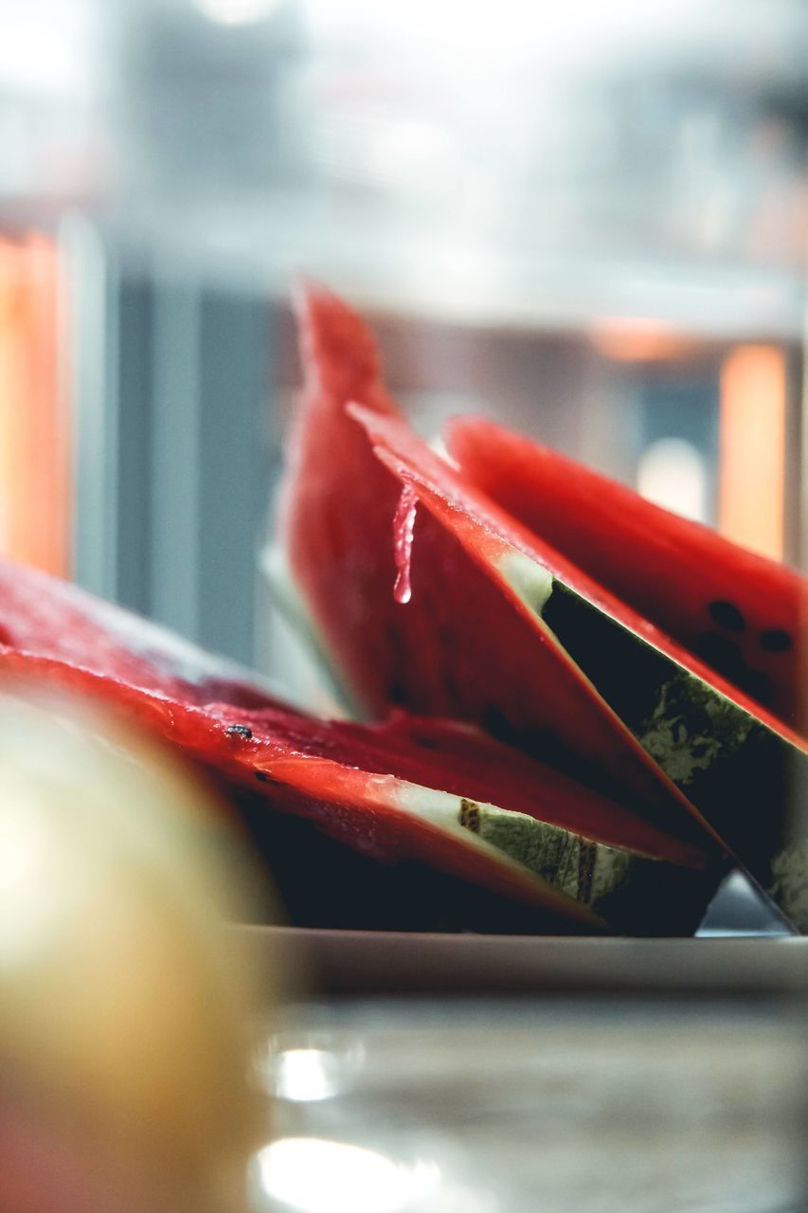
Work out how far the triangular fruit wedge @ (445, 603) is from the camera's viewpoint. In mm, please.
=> 435
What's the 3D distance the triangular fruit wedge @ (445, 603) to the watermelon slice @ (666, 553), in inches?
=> 2.2
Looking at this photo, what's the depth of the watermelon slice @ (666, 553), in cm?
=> 42.5
